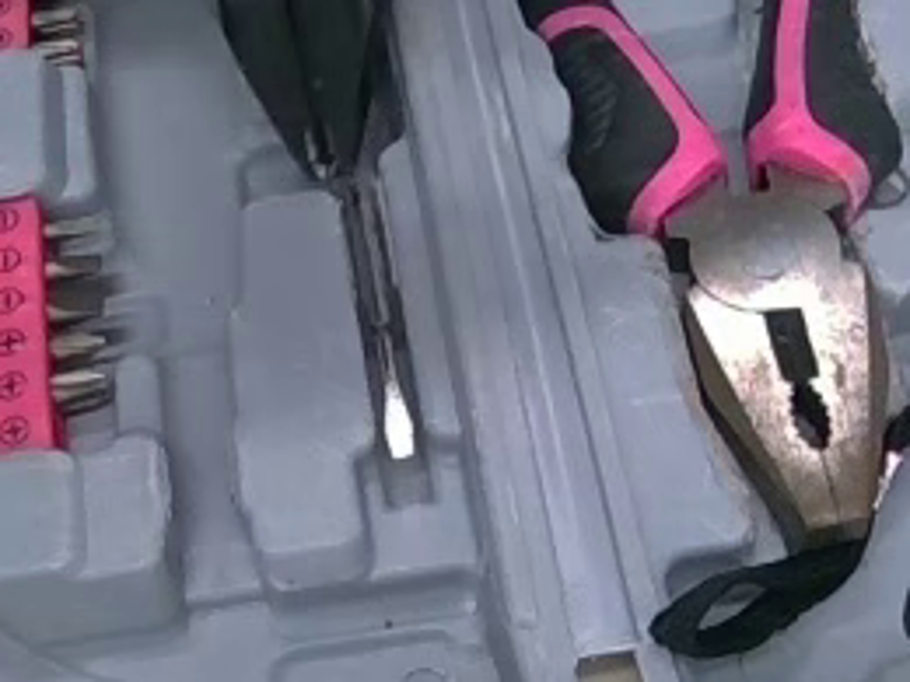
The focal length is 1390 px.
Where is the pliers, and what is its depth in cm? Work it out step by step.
Location: (771, 281)
Opposite edges: (578, 186), (888, 110)
Apparent size = √((888 − 578)² + (186 − 110)²) = 319 px
True size ≈ 4.8 cm
Distance = focal length × true size ÷ apparent size = 1390 × 4.8 ÷ 319 = 20.9 cm
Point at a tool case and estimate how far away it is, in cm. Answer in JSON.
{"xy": [274, 645], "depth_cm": 19.3}
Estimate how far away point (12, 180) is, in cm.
21.9
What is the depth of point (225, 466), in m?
0.204
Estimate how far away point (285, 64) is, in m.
0.210
